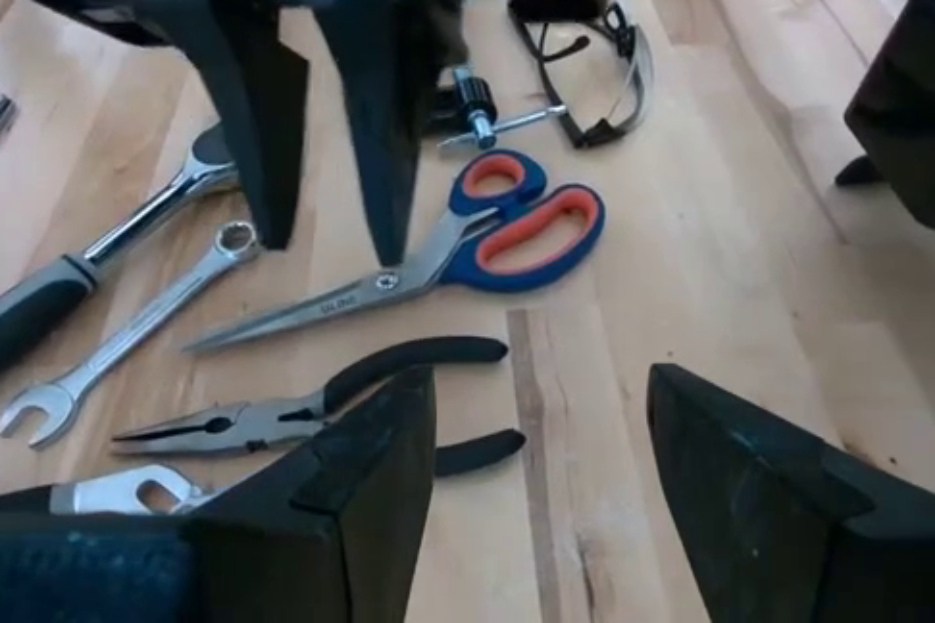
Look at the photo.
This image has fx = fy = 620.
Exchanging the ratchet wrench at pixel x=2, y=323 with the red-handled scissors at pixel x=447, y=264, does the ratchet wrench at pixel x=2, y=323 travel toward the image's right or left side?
Right
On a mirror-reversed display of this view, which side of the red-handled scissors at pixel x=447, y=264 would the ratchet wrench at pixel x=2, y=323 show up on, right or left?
Right
